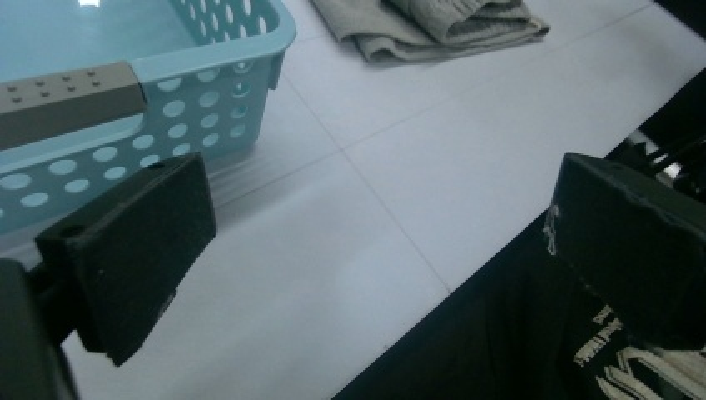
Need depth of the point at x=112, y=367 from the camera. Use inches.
It's 6 in away.
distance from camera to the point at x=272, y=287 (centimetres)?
Roughly 18 cm from the viewpoint.
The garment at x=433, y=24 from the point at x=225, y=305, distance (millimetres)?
About 248 mm, straight-line.
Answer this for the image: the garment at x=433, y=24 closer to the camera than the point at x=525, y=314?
No.
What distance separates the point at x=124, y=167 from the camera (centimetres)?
The point at x=124, y=167 sits about 16 cm away.
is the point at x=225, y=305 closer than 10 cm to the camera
No.
